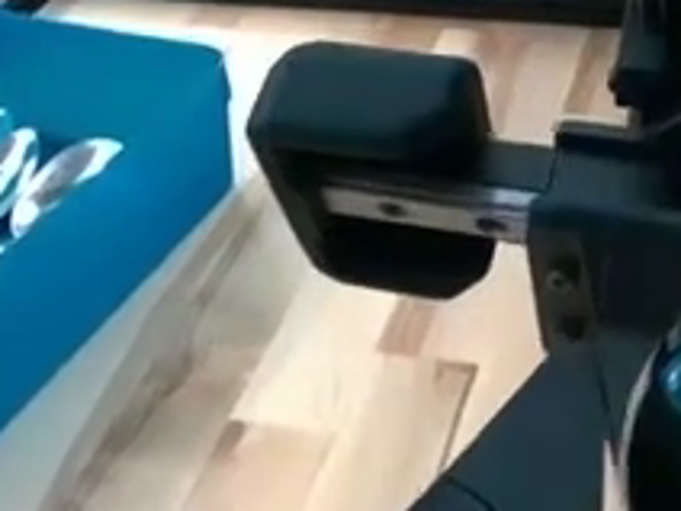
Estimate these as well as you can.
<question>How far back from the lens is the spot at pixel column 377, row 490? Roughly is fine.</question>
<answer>37cm</answer>
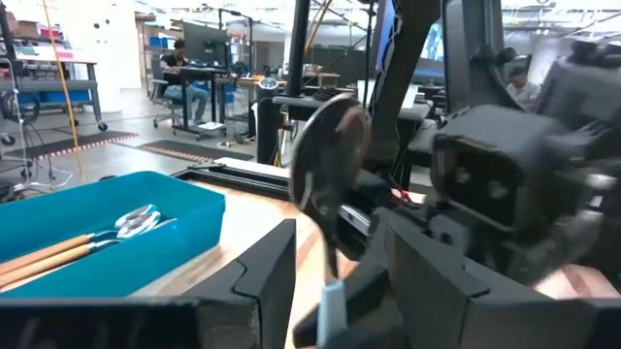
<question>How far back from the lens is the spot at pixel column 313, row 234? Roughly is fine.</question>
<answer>49cm</answer>
